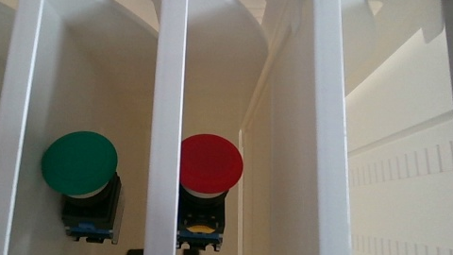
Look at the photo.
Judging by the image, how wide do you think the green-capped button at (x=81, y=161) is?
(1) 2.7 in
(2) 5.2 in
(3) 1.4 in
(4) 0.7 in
(3)
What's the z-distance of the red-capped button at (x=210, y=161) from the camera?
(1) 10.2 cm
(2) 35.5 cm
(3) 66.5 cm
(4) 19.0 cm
(4)
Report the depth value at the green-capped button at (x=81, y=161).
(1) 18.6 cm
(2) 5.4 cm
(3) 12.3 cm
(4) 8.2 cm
(1)
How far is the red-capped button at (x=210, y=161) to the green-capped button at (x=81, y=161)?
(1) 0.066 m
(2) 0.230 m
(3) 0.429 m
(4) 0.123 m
(1)
